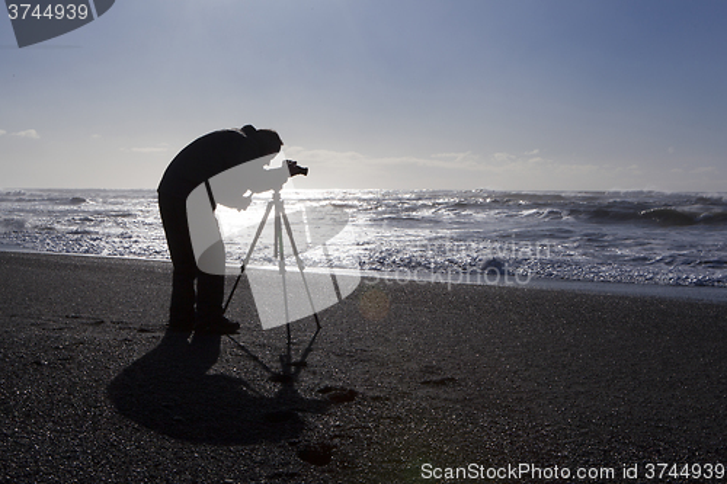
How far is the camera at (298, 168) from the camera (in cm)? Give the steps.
Edge pixels: (287, 168), (308, 168)
Actual size ≈ 15.0 cm
Apparent size = 308 - 287 = 21 px
Focal length ≈ 500 px
Distance from the camera = focal length * actual size / apparent size = 500 * 15.0 / 21 = 357.1 cm
